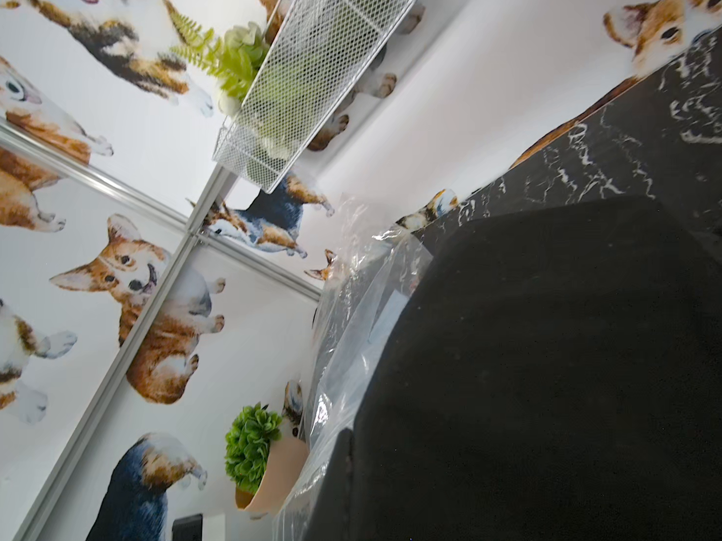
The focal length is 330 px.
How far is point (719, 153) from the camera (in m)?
0.353
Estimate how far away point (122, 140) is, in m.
0.722
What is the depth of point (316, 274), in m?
1.012
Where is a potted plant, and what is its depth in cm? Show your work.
Location: (267, 455)
Edges: (237, 505), (281, 417)
Apparent size = √((281 - 237)² + (505 - 417)²) = 98 px
True size ≈ 18.0 cm
Depth = focal length · true size / apparent size = 330 · 18.0 / 98 = 60.6 cm
